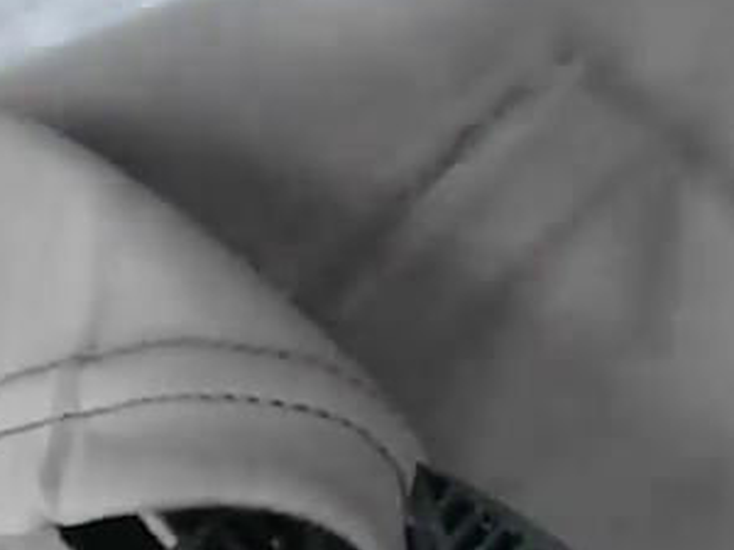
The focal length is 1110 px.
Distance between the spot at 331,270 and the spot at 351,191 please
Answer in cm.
about 1.5 centimetres

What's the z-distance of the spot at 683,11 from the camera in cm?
about 19.5 centimetres

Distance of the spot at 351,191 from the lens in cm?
about 20.2 centimetres

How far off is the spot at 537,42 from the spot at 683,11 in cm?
about 2.7 centimetres

